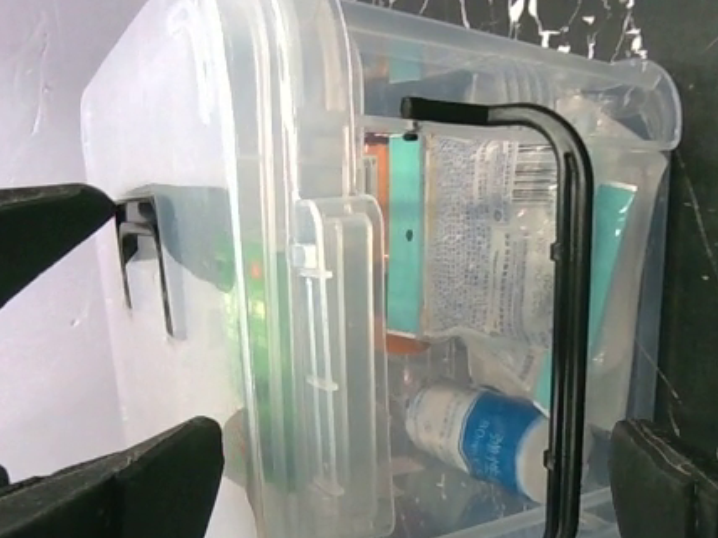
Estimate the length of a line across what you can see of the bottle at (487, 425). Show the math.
True size ≈ 3.1 cm
Opposite edges: (469, 471), (500, 393)
Size in pixels = √((500 - 469)² + (471 - 393)²) = 84 px
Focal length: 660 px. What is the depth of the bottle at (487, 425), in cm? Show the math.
Depth = focal length × true size / size in pixels = 660 × 3.1 / 84 = 24.4 cm
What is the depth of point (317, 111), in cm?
12.3
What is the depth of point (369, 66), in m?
0.130
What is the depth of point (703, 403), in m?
0.198
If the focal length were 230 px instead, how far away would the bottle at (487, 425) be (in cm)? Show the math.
Depth = focal length × true size / size in pixels = 230 × 3.1 / 84 = 8.5 cm
